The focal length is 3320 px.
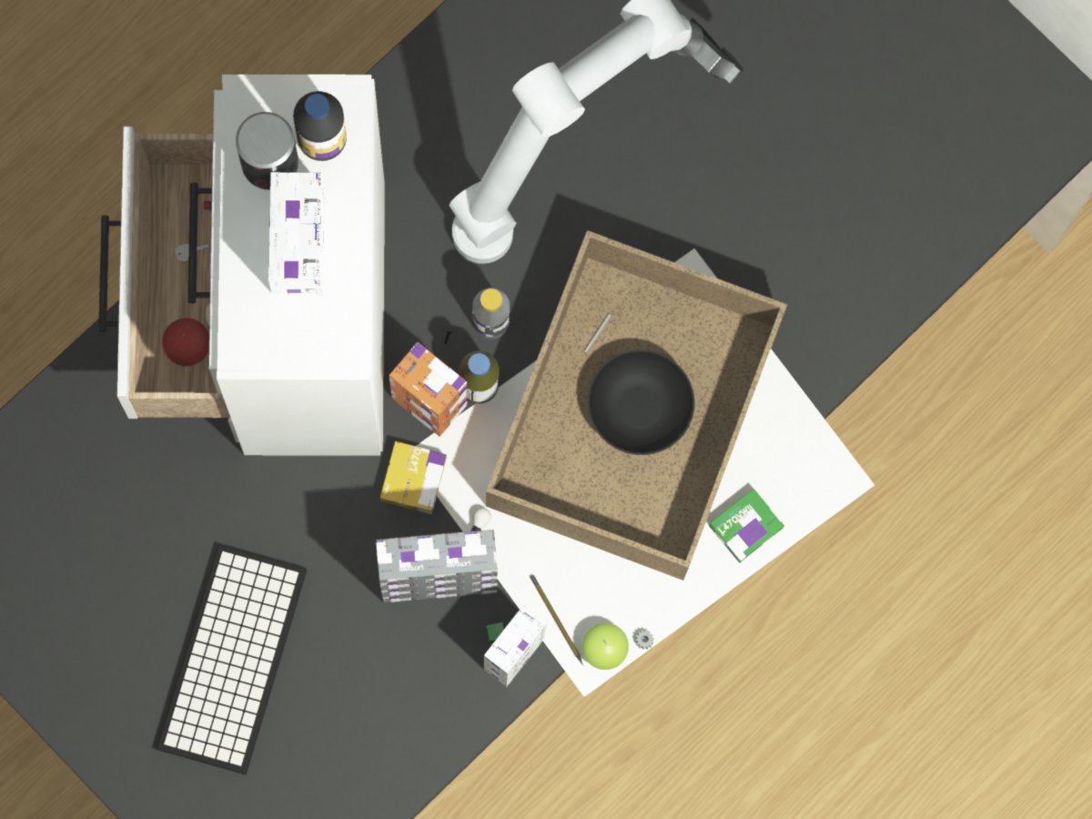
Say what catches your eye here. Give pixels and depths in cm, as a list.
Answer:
- box [413, 478]: 469.0 cm
- cube [494, 631]: 465.3 cm

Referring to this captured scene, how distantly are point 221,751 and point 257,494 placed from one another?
36.9cm

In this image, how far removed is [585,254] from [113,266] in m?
1.152

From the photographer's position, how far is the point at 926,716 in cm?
542.9

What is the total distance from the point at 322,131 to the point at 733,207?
33.19 inches

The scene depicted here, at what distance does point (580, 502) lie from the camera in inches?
185.55

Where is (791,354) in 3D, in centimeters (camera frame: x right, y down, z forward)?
(35.2, -7.9, 476.7)

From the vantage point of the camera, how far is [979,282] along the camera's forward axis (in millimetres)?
5580

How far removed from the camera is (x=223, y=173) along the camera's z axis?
4275 millimetres

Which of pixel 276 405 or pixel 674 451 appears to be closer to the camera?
pixel 276 405

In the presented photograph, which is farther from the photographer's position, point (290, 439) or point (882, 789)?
point (882, 789)

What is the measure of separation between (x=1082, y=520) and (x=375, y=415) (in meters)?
1.529

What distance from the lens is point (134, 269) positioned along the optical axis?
14.637 feet

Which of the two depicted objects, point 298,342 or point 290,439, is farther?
point 290,439

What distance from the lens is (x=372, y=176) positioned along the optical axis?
4.278 metres

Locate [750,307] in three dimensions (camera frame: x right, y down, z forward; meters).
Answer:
(0.290, -0.145, 4.714)

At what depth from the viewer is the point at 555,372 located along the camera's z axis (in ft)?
15.586

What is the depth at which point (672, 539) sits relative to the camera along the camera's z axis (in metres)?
4.705
